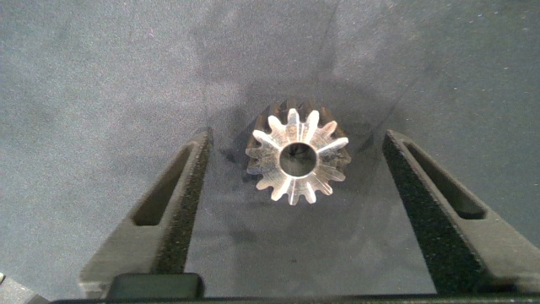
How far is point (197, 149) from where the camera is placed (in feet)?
0.357

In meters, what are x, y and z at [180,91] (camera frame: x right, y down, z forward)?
(-0.042, -0.027, 0.124)

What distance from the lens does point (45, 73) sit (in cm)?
12.2

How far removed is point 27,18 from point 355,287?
0.216 meters

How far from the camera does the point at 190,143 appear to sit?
114 millimetres

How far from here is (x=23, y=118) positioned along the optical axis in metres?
0.130

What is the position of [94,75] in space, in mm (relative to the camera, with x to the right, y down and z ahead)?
(-80, -34, 122)

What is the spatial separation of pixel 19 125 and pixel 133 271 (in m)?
0.121

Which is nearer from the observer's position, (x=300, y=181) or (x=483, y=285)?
(x=483, y=285)

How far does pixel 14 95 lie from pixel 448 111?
0.656 feet

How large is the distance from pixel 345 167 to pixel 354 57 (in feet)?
0.174

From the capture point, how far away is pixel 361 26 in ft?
0.368

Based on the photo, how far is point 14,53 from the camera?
0.119m

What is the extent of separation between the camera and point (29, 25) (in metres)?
0.114

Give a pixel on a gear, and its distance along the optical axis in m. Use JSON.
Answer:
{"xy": [295, 157], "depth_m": 0.116}

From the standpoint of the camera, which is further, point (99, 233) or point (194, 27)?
point (99, 233)

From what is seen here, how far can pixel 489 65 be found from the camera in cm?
11.7
